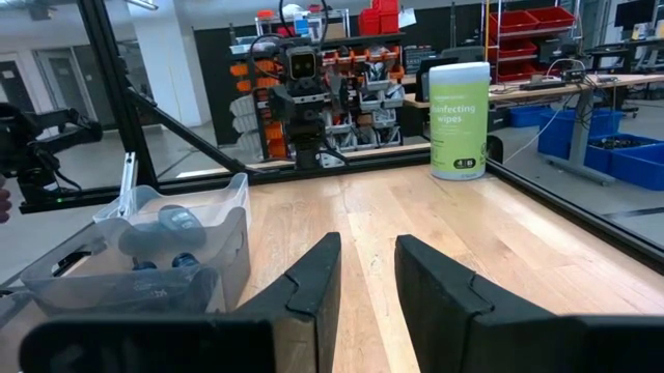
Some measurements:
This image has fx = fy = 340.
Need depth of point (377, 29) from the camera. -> ~214.3 centimeters
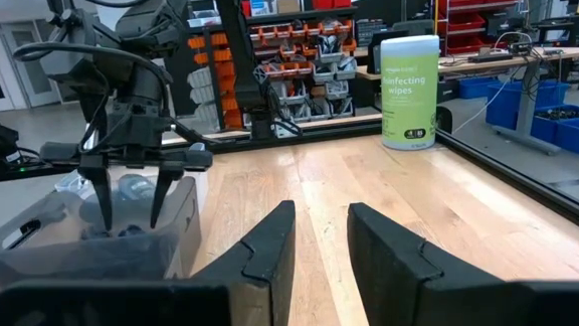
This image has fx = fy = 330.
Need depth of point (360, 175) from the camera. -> ~57.3 centimeters
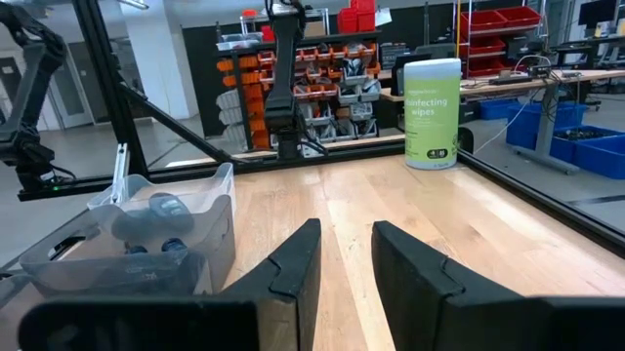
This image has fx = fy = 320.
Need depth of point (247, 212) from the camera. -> ~56.8 centimeters
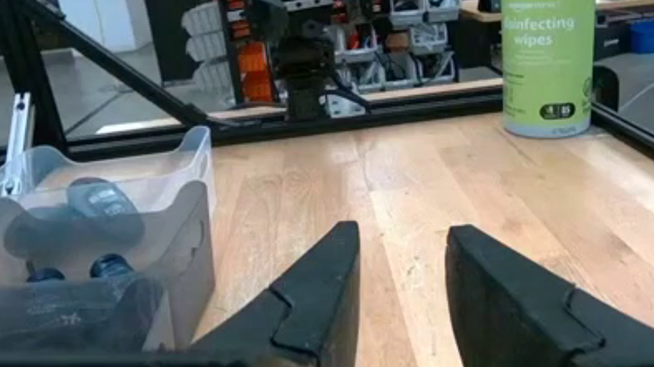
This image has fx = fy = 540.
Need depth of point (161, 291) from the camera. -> ~33.9 centimeters
